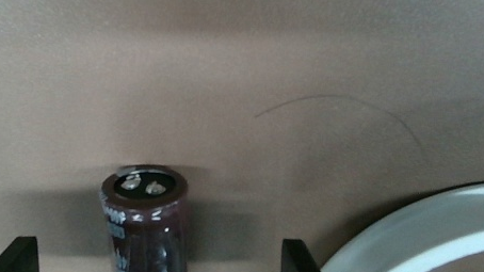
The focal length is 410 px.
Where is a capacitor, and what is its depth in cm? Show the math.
Location: (143, 255)
Opposite edges: (113, 261), (187, 260)
Apparent span = sqrt((187 - 113)^2 + (261 - 260)^2) = 74 px
Actual span: about 2.6 cm
Distance = focal length * actual span / apparent span = 410 * 2.6 / 74 = 14.4 cm
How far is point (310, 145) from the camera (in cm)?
15.0
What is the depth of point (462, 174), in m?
0.152
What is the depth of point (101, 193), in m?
0.139
